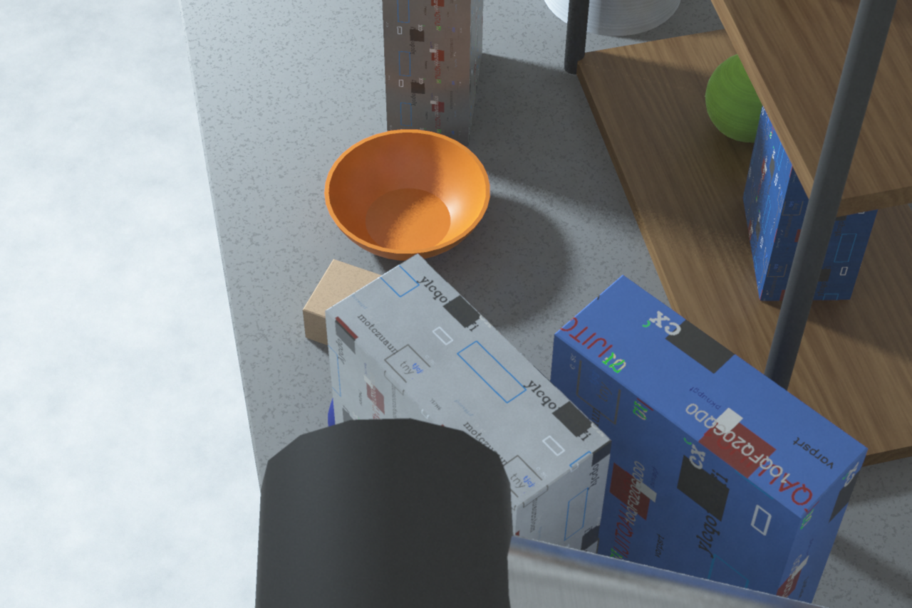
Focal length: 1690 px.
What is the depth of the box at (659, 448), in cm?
93.8
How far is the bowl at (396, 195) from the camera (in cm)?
119.5
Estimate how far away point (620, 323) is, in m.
0.901
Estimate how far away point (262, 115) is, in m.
1.284
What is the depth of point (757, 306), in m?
1.157
